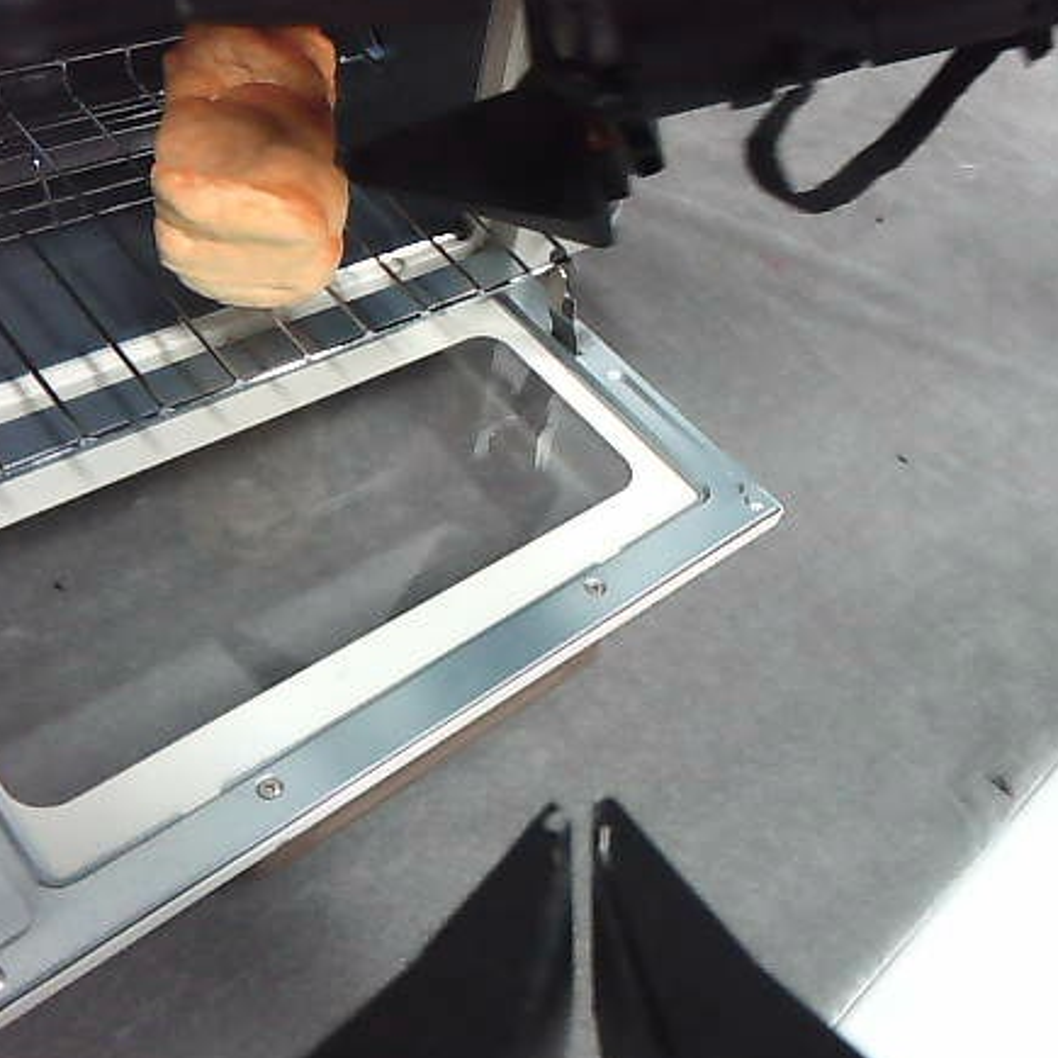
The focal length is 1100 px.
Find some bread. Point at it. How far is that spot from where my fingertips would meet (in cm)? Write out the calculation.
Where the fingertips would meet: at (591, 836), depth ≈ 12.3 cm
Bread: at (249, 178), depth ≈ 31.4 cm
Ahead = object depth - fingertip depth = 31.4 - 12.3 = 19.1 cm
Right of the fingertips ≈ -9.5 cm
Down from the fingertips ≈ -14.1 cm
Total distance = sqrt(ahead^2 + right^2 + down^2) = sqrt(19.1^2 + (-9.5)^2 + (-14.1)^2) = 25.6 cm
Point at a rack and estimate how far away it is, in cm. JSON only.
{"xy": [10, 234], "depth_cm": 40.5}
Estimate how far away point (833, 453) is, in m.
0.494
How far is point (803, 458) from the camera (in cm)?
48.7
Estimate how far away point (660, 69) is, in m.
0.270
